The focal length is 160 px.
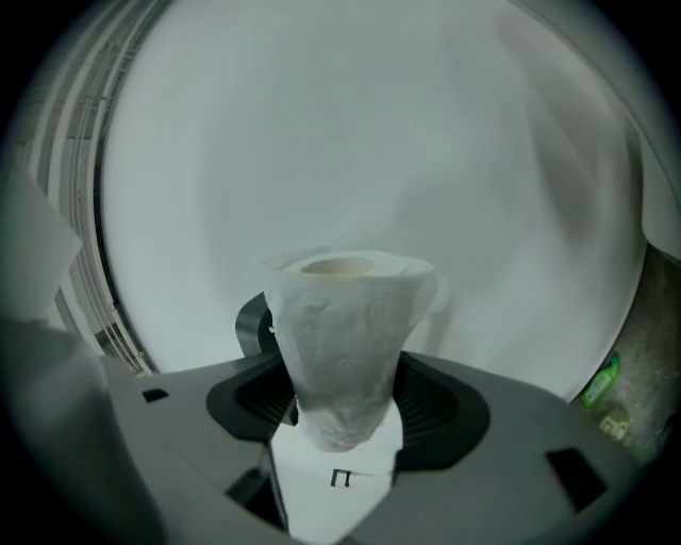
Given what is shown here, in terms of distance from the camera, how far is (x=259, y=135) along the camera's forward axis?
152 mm

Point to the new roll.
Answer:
[346,325]

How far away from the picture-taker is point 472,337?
185 millimetres

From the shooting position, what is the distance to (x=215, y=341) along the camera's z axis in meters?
0.275

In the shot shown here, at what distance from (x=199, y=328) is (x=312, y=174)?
15.24 inches

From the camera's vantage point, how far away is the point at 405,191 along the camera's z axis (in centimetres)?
15.2

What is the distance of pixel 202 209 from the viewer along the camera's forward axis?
0.191 meters

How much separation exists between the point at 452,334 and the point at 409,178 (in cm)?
20.5

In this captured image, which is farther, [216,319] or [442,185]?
[216,319]

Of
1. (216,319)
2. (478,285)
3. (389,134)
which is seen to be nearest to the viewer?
(389,134)

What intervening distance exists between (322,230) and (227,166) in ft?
0.551

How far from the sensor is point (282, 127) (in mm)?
147

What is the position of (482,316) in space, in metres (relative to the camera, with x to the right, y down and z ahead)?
(0.188, 0.061, 0.174)

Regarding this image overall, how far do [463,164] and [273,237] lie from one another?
236mm

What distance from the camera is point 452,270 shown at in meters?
0.166

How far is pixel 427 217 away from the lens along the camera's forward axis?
0.510 feet

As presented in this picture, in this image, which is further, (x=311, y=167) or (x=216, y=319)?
(x=216, y=319)

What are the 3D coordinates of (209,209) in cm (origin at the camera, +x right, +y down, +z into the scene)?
(-20.2, -9.4, 19.0)
